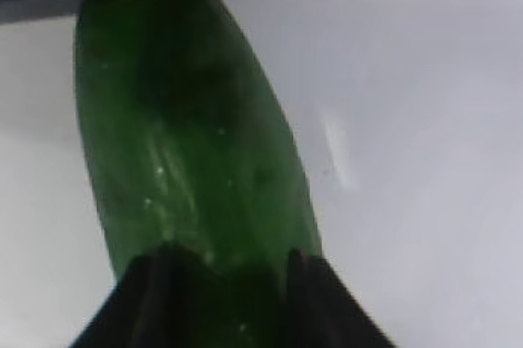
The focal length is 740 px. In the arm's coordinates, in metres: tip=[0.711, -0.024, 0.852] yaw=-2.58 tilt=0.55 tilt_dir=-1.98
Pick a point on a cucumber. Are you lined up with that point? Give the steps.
Cucumber: pixel (185, 142)
Where the gripper would land: (224, 299)
Offset right in the image ≈ -0.008 m
Offset up in the image ≈ 0.026 m
Image right, in the arm's axes = (cos(yaw), sin(yaw)) = (cos(-2.58), sin(-2.58)) = (-0.846, -0.533)
Image up, in the arm's axes = (-sin(yaw), cos(yaw)) = (0.533, -0.846)
Move = offset right · image right + offset up · image up = -0.008 · (-0.846, -0.533) + 0.026 · (0.533, -0.846) = (0.021, -0.018) m
Goal = tip + move = (0.711, -0.024) + (0.021, -0.018) = (0.732, -0.042) m
Length of the move = √(0.021² + (-0.018)²) = 0.028 m
Lined up (within 0.02 m)? 0.028 ≥ 0.02, so no
